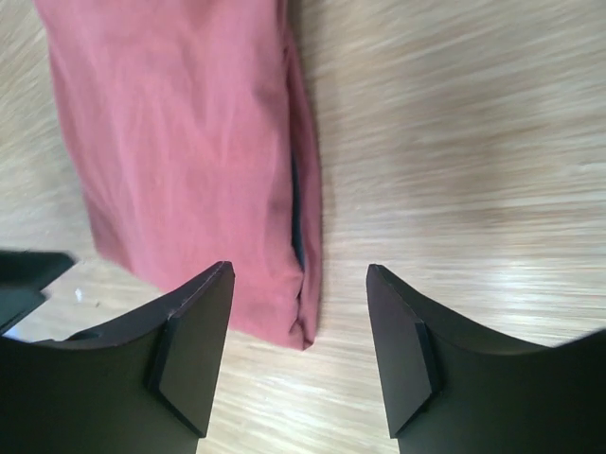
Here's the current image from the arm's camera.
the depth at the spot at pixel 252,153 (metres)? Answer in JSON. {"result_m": 0.194}
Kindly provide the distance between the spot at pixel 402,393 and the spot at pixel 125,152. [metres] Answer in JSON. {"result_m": 0.256}
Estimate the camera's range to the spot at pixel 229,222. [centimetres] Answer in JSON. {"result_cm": 22.6}
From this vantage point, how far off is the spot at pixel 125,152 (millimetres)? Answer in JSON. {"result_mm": 272}
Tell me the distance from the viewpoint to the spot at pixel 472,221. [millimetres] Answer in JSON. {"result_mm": 168}
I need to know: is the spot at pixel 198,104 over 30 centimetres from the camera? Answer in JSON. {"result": false}
